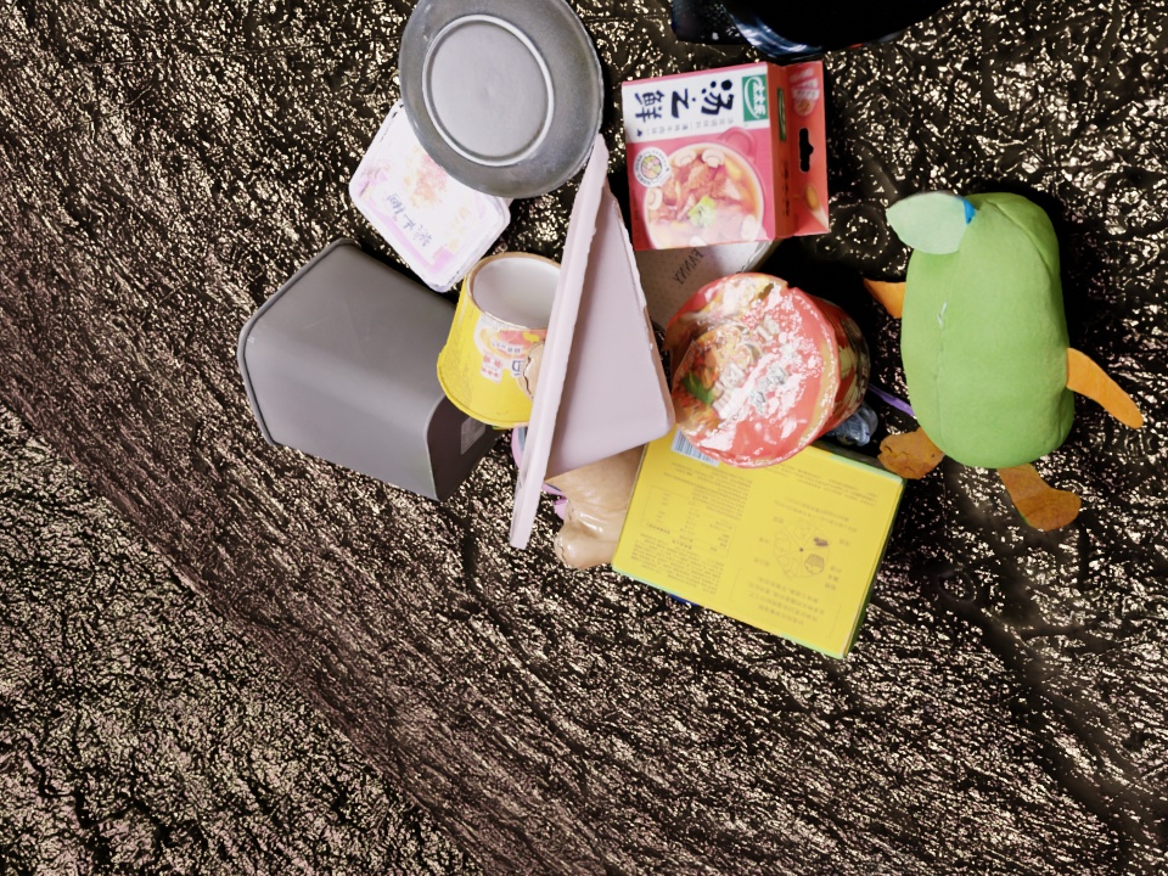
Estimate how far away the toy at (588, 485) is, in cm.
101.0
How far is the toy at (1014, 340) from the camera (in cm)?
73.8
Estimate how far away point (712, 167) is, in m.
0.72
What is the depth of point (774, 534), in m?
0.89
